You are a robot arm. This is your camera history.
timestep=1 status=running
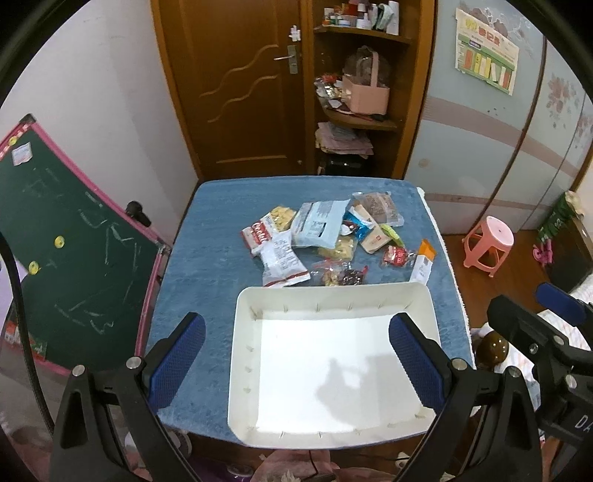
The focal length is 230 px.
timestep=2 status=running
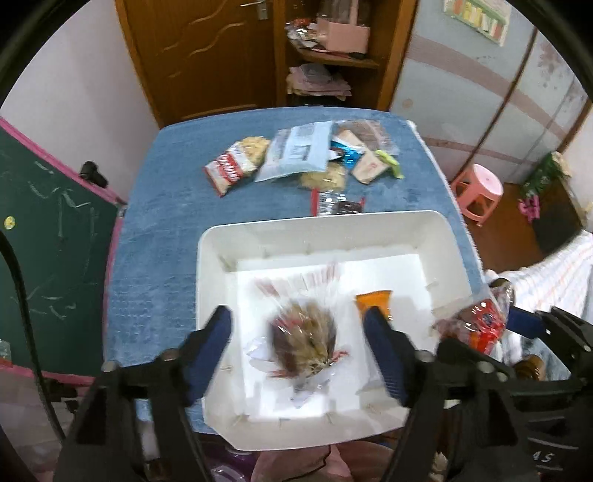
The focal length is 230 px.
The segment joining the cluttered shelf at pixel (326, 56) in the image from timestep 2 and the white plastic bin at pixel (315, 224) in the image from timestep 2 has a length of 82 centimetres.
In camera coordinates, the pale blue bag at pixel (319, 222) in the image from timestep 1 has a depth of 47 centimetres.
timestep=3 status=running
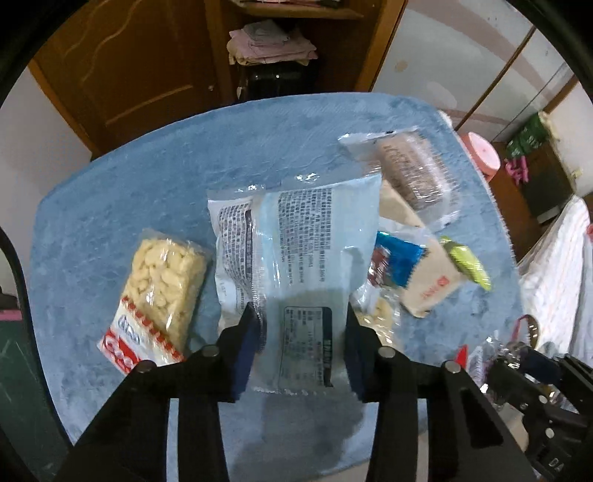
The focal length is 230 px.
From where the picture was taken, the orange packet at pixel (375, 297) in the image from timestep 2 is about 29 centimetres away.
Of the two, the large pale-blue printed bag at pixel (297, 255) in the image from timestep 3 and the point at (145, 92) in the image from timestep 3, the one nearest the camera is the large pale-blue printed bag at pixel (297, 255) in the image from timestep 3.
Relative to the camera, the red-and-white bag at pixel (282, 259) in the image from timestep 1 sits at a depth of 42 centimetres.
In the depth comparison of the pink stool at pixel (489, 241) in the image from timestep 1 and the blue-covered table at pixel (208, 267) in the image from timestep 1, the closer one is the blue-covered table.
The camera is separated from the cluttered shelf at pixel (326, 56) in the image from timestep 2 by 64 centimetres.
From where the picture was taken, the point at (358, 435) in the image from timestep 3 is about 15 centimetres away.
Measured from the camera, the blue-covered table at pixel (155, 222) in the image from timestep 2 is 35 centimetres away.
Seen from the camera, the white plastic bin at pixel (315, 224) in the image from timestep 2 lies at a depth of 26 centimetres.
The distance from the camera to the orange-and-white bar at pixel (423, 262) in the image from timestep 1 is 43 centimetres.
